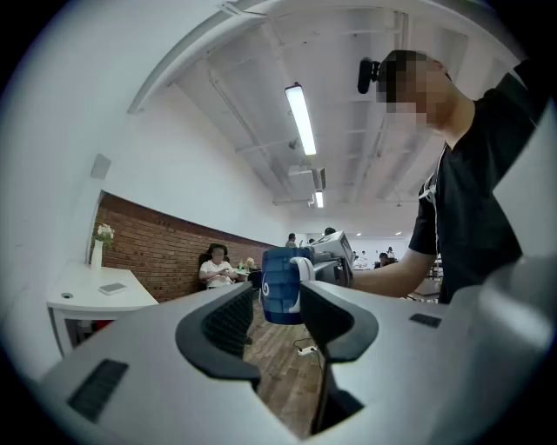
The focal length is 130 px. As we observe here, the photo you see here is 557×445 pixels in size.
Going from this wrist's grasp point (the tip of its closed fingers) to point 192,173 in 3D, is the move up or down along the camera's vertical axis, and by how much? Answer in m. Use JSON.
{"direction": "up", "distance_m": 0.702}

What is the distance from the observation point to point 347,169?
3.064m

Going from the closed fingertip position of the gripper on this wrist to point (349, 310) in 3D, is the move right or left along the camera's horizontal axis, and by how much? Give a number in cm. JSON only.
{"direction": "right", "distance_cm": 3.2}

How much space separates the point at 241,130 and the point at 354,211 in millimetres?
4490

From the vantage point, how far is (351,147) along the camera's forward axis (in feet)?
7.888

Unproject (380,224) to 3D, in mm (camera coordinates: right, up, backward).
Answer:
(3792, -107, -4135)

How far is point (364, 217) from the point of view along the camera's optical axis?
14.325 feet

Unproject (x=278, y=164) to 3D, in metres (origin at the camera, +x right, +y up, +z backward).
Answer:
(0.000, 1.376, -3.004)

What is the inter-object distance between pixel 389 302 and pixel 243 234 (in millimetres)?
2727

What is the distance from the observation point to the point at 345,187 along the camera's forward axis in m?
3.775

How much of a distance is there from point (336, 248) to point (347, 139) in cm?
292.3

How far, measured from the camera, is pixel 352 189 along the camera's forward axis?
3844 millimetres

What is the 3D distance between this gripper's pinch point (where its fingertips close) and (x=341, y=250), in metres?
0.166

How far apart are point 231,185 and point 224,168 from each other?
33.8 centimetres

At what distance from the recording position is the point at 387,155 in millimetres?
2289

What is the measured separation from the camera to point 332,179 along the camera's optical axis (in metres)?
3.531

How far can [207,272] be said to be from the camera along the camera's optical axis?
161.4 cm

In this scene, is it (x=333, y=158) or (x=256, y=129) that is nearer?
(x=256, y=129)

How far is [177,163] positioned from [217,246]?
1.244 meters

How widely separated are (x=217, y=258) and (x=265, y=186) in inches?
96.67

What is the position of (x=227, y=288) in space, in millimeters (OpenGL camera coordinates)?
(-41, -55, -96)

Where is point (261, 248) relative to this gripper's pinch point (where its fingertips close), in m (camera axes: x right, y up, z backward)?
(-0.477, -0.696, -3.546)

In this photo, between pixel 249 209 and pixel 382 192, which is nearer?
pixel 249 209

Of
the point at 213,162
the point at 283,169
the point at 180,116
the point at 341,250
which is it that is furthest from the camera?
the point at 283,169

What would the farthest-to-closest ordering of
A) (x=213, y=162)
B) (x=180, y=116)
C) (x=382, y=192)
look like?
(x=382, y=192) → (x=213, y=162) → (x=180, y=116)

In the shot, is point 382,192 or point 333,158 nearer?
point 333,158

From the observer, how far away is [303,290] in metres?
0.104
